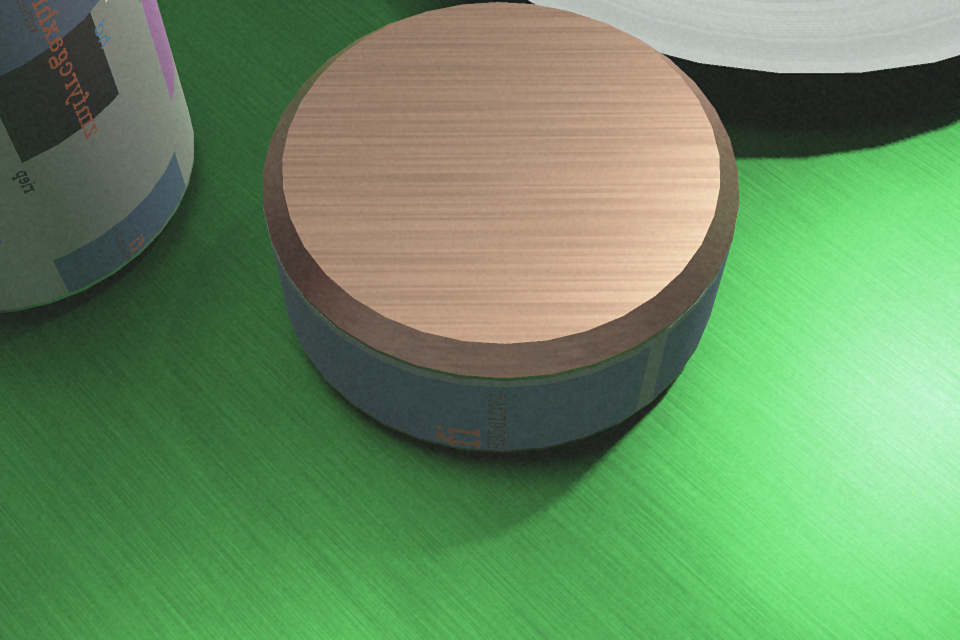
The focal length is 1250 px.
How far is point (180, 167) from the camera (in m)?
0.250
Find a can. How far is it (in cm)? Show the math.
Pixel: (500, 223)
Opposite edges: (280, 279), (737, 170)
Apparent size = √((737 − 280)² + (279 − 170)²) = 470 px
Real size ≈ 8.2 cm
Distance from the camera = focal length × real size / apparent size = 1250 × 8.2 / 470 = 21.8 cm
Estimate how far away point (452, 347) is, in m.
0.201
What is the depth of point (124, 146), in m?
0.226
